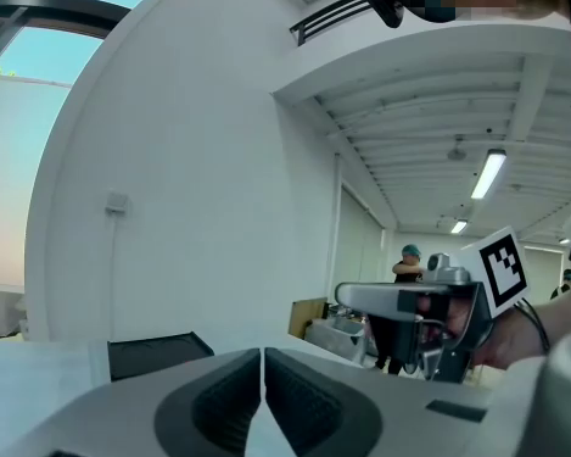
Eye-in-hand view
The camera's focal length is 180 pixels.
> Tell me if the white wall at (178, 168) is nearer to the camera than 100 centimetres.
Yes
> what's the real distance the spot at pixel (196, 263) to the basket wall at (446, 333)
I'd need a view that shows the basket wall, and this one doesn't.
